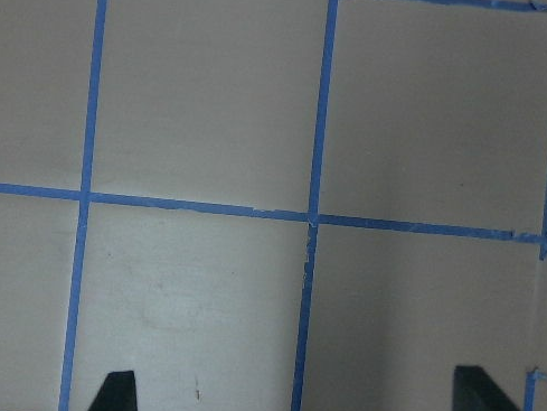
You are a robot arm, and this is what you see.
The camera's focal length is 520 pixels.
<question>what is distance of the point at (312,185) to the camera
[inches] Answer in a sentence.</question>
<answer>The point at (312,185) has a depth from the camera of 21.4 in.</answer>
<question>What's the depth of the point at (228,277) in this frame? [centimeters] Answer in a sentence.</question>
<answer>Relative to the camera, the point at (228,277) sits at a depth of 54.2 cm.</answer>
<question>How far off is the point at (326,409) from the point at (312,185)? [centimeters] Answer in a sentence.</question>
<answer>The estimated distance from the point at (326,409) to the point at (312,185) is 23.3 cm.</answer>
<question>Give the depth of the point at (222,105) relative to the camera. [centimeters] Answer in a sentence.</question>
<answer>The point at (222,105) is at a depth of 53.8 cm.</answer>
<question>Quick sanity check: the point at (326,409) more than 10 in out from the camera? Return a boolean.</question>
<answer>true</answer>
